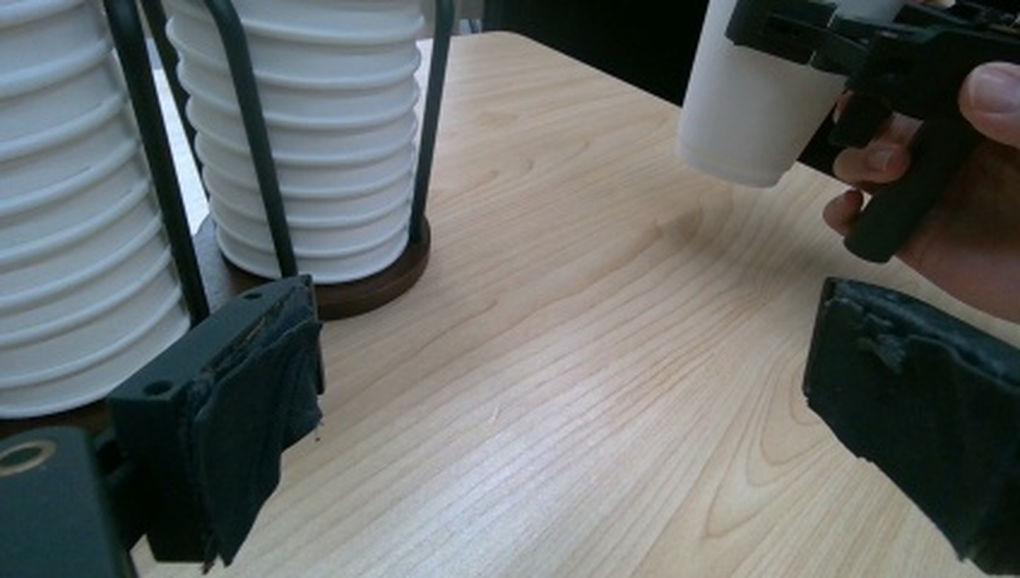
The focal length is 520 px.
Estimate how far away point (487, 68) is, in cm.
49.9
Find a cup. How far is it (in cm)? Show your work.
Position in the image: (758, 99)
Edges: (693, 70), (802, 145)
Apparent size = √((802 - 693)² + (145 - 70)²) = 132 px
Physical size ≈ 6.5 cm
Depth = focal length × physical size / apparent size = 520 × 6.5 / 132 = 25.6 cm
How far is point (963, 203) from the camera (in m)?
0.243
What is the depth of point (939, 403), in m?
0.069
